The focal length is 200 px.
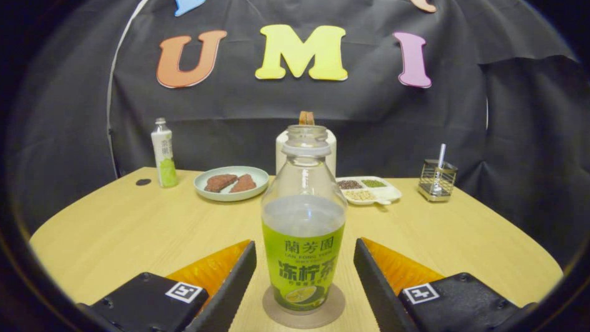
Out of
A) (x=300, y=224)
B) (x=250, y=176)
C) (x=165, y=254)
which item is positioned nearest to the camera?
(x=300, y=224)

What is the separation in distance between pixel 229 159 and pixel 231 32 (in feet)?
1.884

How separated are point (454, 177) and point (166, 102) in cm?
99.2

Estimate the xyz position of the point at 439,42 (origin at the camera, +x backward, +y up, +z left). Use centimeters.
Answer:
(-53.2, 63.2, -62.0)

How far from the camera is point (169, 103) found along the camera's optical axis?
2.060 ft

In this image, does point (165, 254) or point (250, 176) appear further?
point (250, 176)

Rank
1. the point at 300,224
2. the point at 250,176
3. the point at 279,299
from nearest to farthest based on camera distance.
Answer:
the point at 300,224 → the point at 279,299 → the point at 250,176

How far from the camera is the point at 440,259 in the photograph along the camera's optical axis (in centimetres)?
21.5

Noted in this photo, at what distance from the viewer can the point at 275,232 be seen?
125 mm

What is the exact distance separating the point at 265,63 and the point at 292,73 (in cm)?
10.8

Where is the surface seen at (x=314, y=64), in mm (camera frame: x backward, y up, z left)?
(-627, 415, -61)

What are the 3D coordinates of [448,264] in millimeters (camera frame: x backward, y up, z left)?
(-199, -174, -228)

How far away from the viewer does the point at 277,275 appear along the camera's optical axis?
13.9cm

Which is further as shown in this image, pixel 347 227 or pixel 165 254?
pixel 347 227

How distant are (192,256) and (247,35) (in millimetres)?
790

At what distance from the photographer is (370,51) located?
0.599 m

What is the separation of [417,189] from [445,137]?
379 millimetres

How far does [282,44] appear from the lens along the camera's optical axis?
604 millimetres

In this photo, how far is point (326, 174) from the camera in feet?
0.448

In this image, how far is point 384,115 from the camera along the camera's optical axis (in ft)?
2.182

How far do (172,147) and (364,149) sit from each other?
28.92 inches

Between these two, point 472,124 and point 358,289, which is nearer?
point 358,289

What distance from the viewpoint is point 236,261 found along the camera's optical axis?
0.375ft
